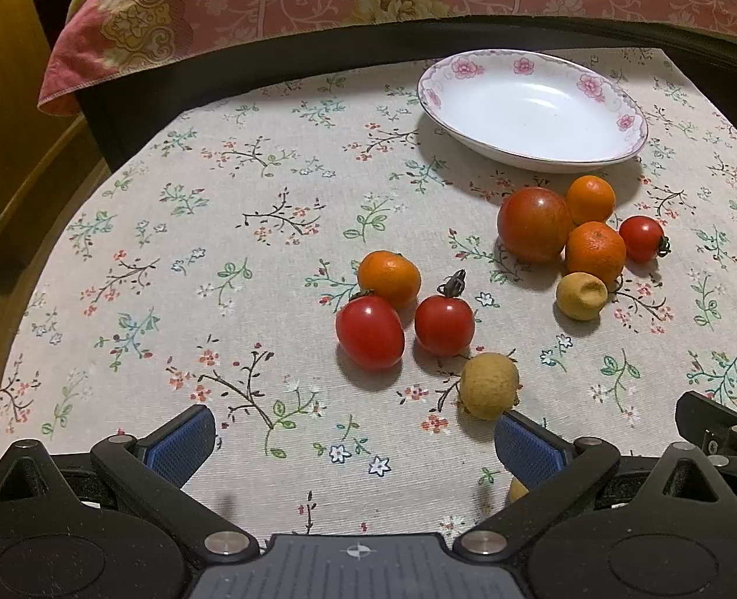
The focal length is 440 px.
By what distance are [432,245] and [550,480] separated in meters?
0.191

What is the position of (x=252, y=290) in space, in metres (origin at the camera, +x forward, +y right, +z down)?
(0.243, -0.066, -0.006)

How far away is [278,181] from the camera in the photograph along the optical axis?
30.1 cm

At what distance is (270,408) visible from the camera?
0.199 meters

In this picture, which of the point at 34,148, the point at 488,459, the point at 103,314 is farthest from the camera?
the point at 34,148

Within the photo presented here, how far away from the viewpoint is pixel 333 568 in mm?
54

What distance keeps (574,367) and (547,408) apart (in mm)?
27

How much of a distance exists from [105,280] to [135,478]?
22.9 cm

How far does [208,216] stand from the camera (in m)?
0.284

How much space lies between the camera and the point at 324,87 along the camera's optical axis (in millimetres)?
377

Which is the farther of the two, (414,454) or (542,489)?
(414,454)

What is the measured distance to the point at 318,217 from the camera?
276 mm

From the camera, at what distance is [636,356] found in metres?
0.199

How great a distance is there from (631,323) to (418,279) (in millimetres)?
123

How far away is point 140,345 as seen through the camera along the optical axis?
22.3cm

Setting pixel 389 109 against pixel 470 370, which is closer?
pixel 470 370

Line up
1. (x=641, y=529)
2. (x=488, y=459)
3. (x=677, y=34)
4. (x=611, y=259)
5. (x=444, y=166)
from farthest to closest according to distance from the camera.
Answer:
(x=677, y=34)
(x=444, y=166)
(x=611, y=259)
(x=488, y=459)
(x=641, y=529)

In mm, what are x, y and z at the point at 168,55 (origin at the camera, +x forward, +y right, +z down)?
(348, -195, -242)

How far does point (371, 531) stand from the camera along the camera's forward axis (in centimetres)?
16.2

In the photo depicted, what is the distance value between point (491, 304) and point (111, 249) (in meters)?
0.257

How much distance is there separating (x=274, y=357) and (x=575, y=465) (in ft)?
0.536

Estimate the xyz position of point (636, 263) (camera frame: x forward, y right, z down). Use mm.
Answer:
(234, 166, -23)

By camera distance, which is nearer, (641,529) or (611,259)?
(641,529)
